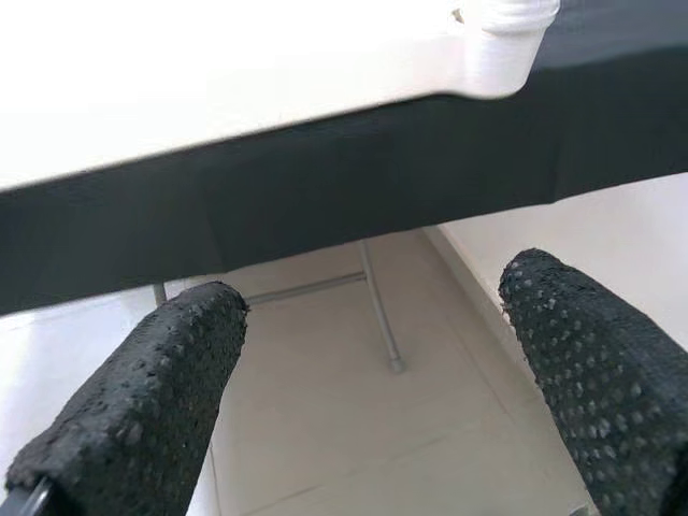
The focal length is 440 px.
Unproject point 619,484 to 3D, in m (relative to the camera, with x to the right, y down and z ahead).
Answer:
(0.039, 0.034, 0.062)

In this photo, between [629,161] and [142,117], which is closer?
[142,117]

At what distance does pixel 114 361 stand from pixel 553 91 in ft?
1.109

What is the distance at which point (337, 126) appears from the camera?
30.4 cm

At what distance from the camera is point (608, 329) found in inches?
2.59

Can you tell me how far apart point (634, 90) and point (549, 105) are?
7.1 centimetres

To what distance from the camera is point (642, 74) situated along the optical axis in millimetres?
324

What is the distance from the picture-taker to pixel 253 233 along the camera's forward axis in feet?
1.232

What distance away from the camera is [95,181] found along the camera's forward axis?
0.990 feet

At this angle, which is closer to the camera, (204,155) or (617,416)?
(617,416)

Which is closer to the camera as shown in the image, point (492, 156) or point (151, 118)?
point (151, 118)

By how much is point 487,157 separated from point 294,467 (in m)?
0.711

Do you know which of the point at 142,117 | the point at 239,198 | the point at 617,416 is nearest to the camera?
the point at 617,416

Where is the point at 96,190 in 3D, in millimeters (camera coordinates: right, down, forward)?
(-186, -44, 308)

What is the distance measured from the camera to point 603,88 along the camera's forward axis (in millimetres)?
323

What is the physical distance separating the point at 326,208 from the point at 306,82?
12.2 cm

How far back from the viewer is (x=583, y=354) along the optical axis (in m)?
0.069

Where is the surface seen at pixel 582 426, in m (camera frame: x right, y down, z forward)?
(0.038, 0.029, 0.070)

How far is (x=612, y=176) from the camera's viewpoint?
39.2cm

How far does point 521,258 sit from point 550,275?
1.1cm

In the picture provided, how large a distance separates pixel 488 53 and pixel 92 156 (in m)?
0.256

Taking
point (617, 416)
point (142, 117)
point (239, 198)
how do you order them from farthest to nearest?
point (239, 198), point (142, 117), point (617, 416)

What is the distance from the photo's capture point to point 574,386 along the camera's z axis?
7.2 cm
